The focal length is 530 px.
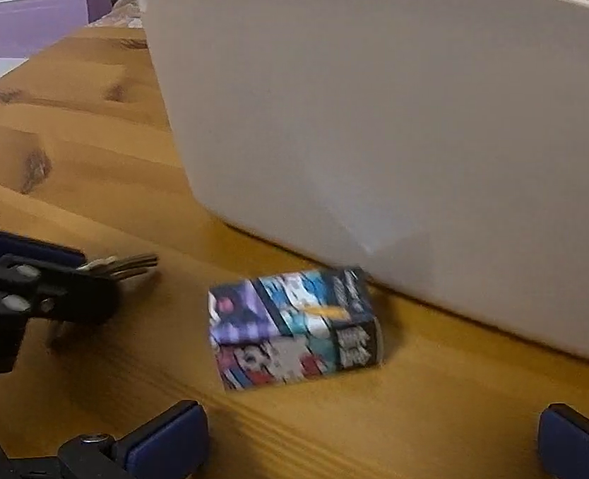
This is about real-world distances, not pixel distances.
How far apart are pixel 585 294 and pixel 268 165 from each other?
103mm

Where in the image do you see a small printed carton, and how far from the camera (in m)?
(294, 328), 0.152 m

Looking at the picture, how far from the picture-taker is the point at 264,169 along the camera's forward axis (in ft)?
0.56

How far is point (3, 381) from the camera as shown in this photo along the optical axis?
174 mm

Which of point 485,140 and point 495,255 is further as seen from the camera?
point 495,255

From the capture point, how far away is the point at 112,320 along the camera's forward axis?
19.1cm

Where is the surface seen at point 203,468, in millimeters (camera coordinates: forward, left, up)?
(145, 29, -67)

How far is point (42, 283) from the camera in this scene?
0.507ft

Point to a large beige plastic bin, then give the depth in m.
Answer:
(526, 157), 0.110 m

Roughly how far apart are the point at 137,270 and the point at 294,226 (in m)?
0.07

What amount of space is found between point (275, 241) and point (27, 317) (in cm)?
10.0

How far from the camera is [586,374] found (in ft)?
0.50

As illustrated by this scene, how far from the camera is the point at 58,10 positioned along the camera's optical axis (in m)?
0.62

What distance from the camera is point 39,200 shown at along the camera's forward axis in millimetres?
257

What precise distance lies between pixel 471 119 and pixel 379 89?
0.076 feet

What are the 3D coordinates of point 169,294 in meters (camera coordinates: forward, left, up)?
(0.198, 0.048, -0.020)

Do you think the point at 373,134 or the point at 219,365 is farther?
the point at 219,365

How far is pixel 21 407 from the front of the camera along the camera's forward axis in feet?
0.54
